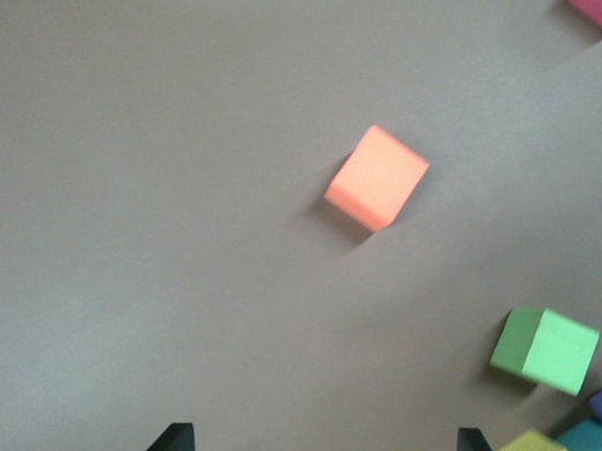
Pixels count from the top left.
Prompt: Someone who gets it right says the green block @ (x=543, y=348) is on which side of the gripper in the camera view, left or right?
Response: right

Prompt: If a spotlight crossed the photo starting at the right edge, would it light the green block @ (x=543, y=348) after or before lighting the centre?
Response: before

